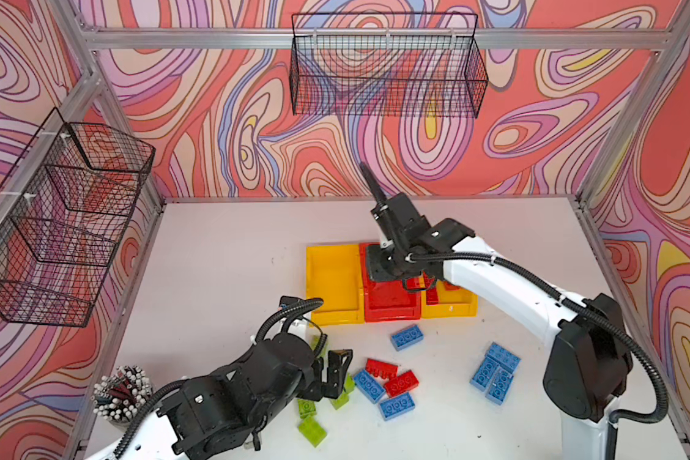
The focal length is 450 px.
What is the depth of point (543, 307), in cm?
53.0
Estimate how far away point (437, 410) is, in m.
0.865
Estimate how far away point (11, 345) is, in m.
0.743
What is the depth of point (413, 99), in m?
1.068
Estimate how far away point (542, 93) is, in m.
1.063
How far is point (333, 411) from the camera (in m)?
0.870
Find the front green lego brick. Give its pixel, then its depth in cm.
(315, 434), 82.6 cm
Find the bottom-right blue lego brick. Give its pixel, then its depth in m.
(498, 388), 0.883 m
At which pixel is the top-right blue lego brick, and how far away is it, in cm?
(498, 356), 92.6 cm
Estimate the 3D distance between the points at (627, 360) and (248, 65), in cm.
90.2
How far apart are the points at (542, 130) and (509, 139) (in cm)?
8.1
